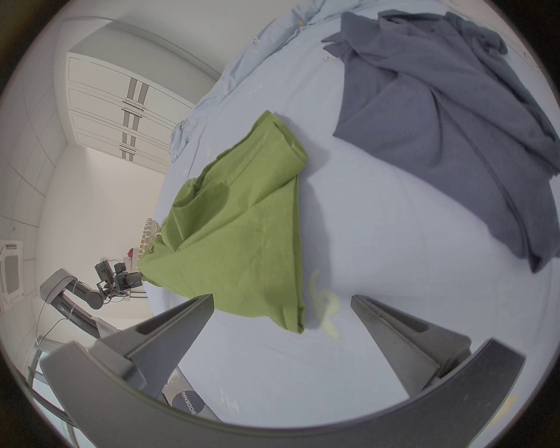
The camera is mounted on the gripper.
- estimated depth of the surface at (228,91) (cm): 44.5
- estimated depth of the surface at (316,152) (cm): 14.1
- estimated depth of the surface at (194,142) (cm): 56.8
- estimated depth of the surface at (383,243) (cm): 8.7
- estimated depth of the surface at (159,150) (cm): 142.4
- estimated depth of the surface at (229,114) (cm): 35.7
